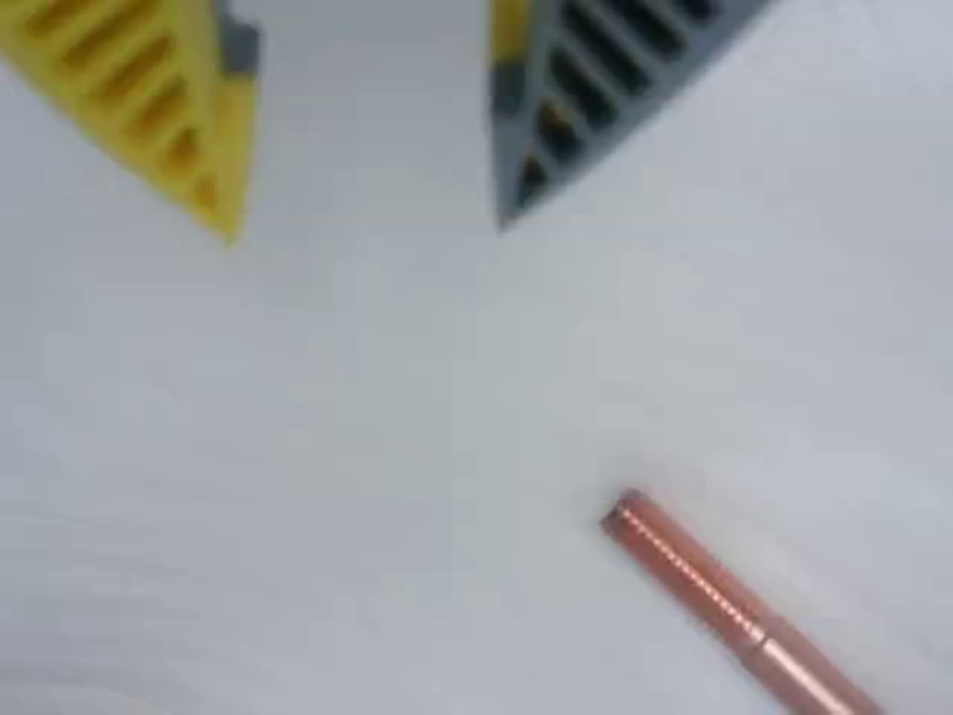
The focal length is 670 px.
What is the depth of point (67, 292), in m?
0.200
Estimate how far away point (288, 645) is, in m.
0.188
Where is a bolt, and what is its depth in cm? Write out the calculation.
Pixel: (730, 604)
Endpoints: (719, 638), (757, 598)
Size in the image = sqrt((757 - 719)**2 + (638 - 598)**2) = 55 px
Real size ~ 1.6 cm
Depth = focal length * real size / size in the image = 670 * 1.6 / 55 = 19.5 cm
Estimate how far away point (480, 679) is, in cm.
18.7
